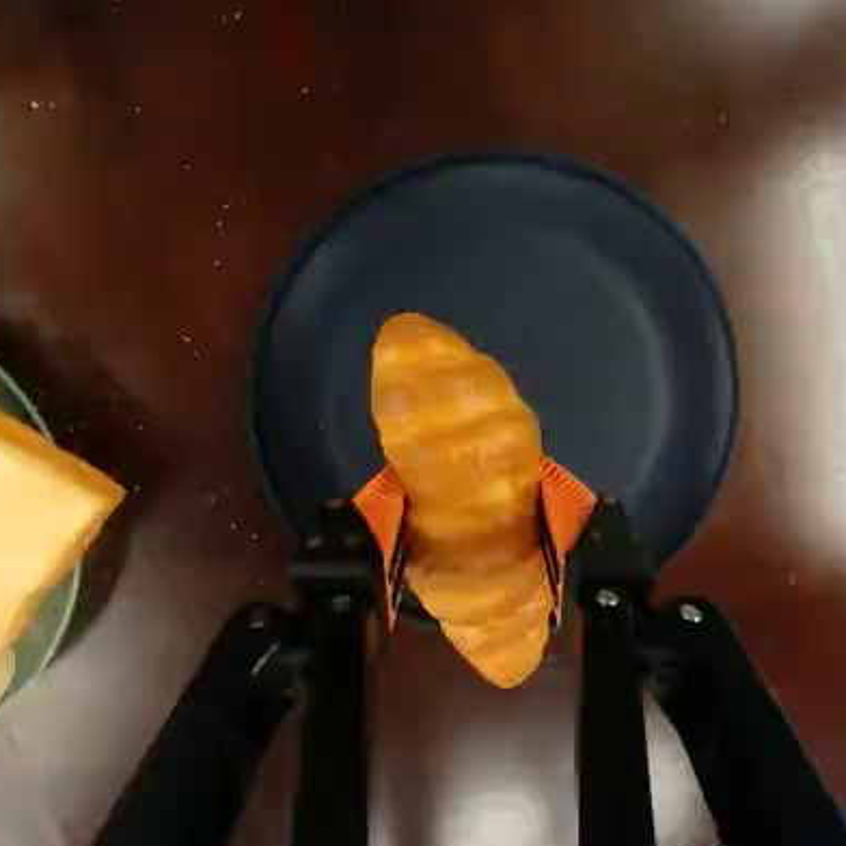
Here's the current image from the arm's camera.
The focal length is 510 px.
Prompt: How long is the croissant in actual size? Reply in plain English.
Response: Maybe 0.14 meters.

Prompt: Planning a pinch grasp on the croissant: how wide is it? Reply in plain English.
Response: The croissant: about 0.04 meters.

Prompt: Please tell me the depth of the croissant as seen from the camera. Reply in plain English.
Response: Looks like 0.16 meters.

